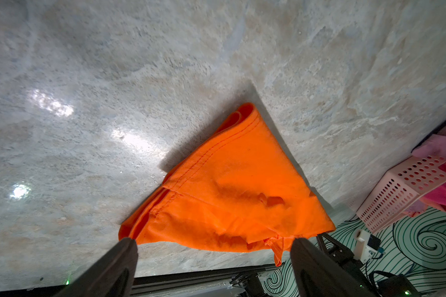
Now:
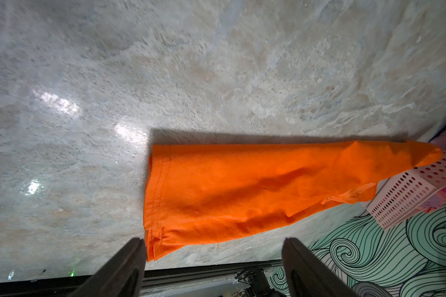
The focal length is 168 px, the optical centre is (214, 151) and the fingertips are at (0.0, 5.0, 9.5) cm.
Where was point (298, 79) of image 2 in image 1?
[293, 96]
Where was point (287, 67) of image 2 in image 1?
[282, 85]
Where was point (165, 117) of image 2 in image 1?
[169, 130]
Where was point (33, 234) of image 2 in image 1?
[34, 242]
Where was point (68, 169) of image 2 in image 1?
[74, 179]
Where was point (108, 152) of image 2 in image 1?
[113, 163]
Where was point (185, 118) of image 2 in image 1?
[187, 131]
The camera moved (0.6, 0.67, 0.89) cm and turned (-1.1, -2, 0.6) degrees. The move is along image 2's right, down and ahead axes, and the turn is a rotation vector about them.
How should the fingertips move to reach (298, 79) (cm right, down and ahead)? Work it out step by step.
Match in image 1: (293, 96)
Lens distortion: small, but non-square pixels can throw off triangulation
Estimated depth: about 15.8 cm
Right of the camera: about 8.0 cm
Down from the camera: about -6.4 cm
From the fingertips = (right, down, depth) - fingertips = (8.0, -6.4, 15.8) - (0.0, 5.0, 9.5) = (8.0, -11.4, 6.3) cm
Between the fingers? no
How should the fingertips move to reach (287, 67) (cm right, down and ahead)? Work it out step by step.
Match in image 1: (282, 85)
Lens distortion: small
With the camera's turn undone = (282, 85) rotated by (1.1, 2, -0.6) degrees = (289, 79)
Shift in y = 79 - 67 = 12 px
Pixels from centre = 79 - 151 = -72 px
Depth = (focal length * move down - pixels from centre * move ahead) / shift = (168 * 0.67 - (-72) * 0.89) / 12 = (112.56 - (-64.08)) / 12 = 176.64 / 12 = 14.7 cm
Right of the camera: about 6.5 cm
Down from the camera: about -7.0 cm
From the fingertips = (right, down, depth) - fingertips = (6.5, -7.0, 14.7) - (0.0, 5.0, 9.5) = (6.5, -12.0, 5.2) cm
Between the fingers? no
